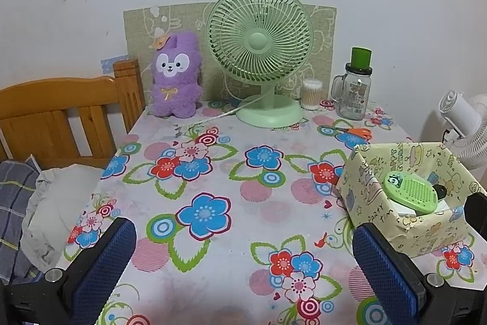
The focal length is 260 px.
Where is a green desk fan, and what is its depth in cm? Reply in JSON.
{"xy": [260, 33], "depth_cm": 45.8}
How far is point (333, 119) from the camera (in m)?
0.649
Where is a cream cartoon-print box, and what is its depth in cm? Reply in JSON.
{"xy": [413, 235], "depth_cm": 23.7}
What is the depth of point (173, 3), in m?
0.606
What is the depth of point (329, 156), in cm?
50.9
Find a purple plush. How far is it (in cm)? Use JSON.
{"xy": [177, 91], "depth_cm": 62.7}
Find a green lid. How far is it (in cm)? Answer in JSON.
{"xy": [361, 56], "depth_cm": 56.7}
